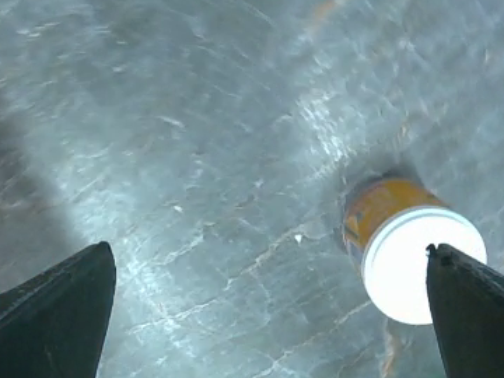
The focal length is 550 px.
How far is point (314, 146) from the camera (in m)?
0.34
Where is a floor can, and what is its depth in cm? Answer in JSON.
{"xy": [409, 249], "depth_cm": 28.5}
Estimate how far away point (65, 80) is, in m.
0.32
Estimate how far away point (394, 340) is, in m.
0.39
